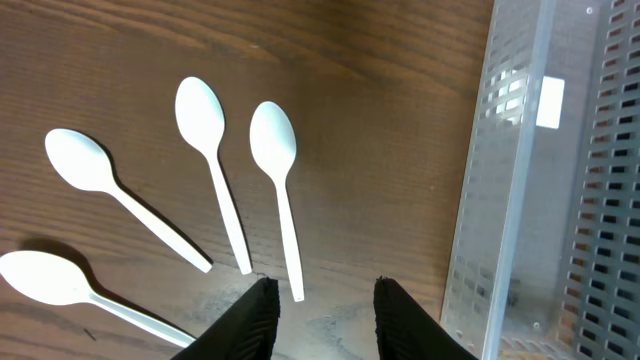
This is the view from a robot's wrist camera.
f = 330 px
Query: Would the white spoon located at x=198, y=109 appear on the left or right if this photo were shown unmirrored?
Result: Left.
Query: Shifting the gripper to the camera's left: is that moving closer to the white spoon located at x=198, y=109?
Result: Yes.
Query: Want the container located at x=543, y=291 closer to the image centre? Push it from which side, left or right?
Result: Right.
